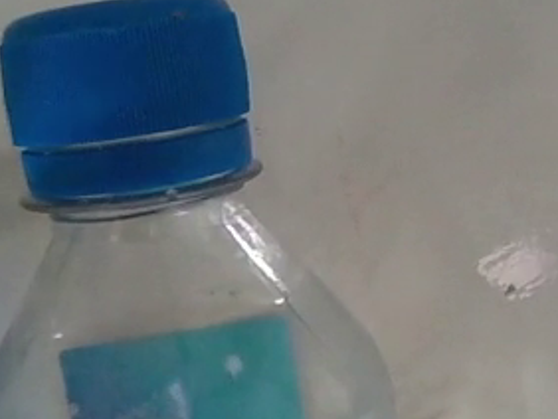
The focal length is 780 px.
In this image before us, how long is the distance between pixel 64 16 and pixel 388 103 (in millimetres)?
57

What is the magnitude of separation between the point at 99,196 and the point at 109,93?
14mm

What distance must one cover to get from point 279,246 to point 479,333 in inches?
1.55

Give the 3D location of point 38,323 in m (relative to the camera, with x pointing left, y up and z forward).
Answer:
(0.041, -0.019, 0.128)

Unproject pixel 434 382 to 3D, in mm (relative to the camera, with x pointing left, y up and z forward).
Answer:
(-28, -31, 142)

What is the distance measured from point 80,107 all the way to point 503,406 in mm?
95

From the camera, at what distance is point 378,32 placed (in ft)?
0.422

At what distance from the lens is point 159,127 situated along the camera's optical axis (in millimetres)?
97

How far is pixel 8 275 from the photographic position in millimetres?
131

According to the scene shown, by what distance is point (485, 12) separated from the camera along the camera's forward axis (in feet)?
0.425

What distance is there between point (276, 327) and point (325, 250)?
16 mm

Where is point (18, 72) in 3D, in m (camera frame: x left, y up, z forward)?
(0.034, 0.018, 0.099)

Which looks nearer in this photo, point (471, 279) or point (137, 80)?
point (137, 80)

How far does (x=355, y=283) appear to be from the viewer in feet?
0.450

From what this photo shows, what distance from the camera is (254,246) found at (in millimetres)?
131

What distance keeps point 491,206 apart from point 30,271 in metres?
0.080

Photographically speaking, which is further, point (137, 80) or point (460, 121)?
point (460, 121)

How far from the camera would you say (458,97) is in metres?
0.132

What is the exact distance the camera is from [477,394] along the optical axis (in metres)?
0.143

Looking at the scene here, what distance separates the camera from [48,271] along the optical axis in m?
0.129
